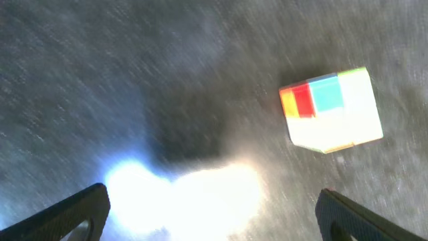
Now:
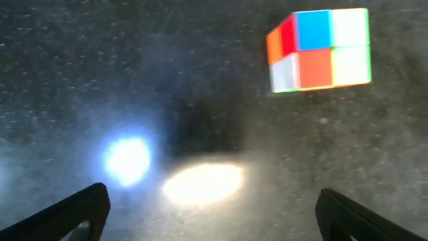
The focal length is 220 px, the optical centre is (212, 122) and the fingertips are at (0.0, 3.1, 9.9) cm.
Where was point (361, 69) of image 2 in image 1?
[373, 127]
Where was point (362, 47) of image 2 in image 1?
[372, 109]
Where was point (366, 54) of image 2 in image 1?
[375, 115]
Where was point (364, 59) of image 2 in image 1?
[375, 119]
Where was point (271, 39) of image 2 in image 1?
[287, 98]
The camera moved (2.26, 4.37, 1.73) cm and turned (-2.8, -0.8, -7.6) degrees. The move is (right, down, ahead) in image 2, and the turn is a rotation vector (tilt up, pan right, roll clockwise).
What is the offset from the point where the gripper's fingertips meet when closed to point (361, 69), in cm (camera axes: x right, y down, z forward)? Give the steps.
Match in image 1: (373, 127)
Lens distortion: small
Without the rotation = (373, 127) rotated by (2.8, 0.8, 7.6) degrees = (376, 138)
Parallax in y = 138 - 69 = 69 px
Pixels from centre = 138 - 122 = 16 px
Depth = (focal length * move down - pixels from centre * move ahead) / parallax = (220 * 4.37 - 16 * 1.73) / 69 = (961.4 - 27.68) / 69 = 933.72 / 69 = 13.5 cm
Right of the camera = (x - centre x) * depth / focal length = (361 - 212) * 13.5 / 220 = 9.1 cm
Down from the camera = (y - centre y) * depth / focal length = (69 - 122) * 13.5 / 220 = -3.3 cm
Offset = (right, down, depth) - fingertips = (9.1, -3.3, 13.5) - (0.0, 3.1, 9.9) = (9.1, -6.4, 3.6) cm
Is that point where the fingertips would close? no
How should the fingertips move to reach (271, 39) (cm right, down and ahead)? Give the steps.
Match in image 1: (287, 98)
Lens distortion: small
Without the rotation = (287, 98) rotated by (2.8, 0.8, 7.6) degrees = (294, 97)
Parallax in y = 97 - 39 = 58 px
Pixels from centre = 97 - 122 = -25 px
Depth = (focal length * move down - pixels from centre * move ahead) / parallax = (220 * 4.37 - (-25) * 1.73) / 58 = (961.4 - (-43.25)) / 58 = 1004.65 / 58 = 17.3 cm
Right of the camera = (x - centre x) * depth / focal length = (271 - 212) * 17.3 / 220 = 4.6 cm
Down from the camera = (y - centre y) * depth / focal length = (39 - 122) * 17.3 / 220 = -6.5 cm
Offset = (right, down, depth) - fingertips = (4.6, -6.5, 17.3) - (0.0, 3.1, 9.9) = (4.6, -9.6, 7.4) cm
Is that point where the fingertips would close? no
